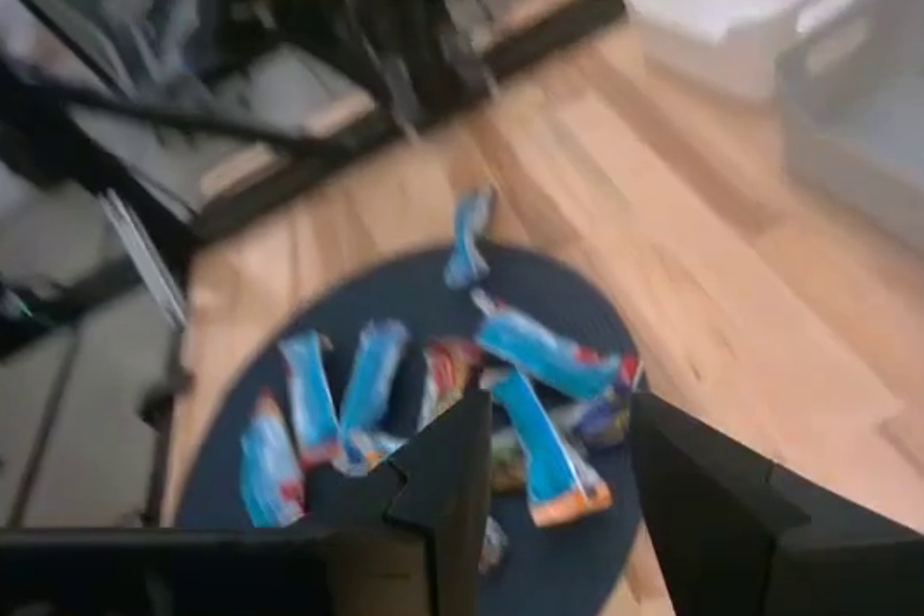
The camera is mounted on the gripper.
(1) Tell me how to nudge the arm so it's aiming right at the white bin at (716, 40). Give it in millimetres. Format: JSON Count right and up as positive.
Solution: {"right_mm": 157, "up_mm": 106}
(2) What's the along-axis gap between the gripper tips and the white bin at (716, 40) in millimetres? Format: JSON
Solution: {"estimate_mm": 407}
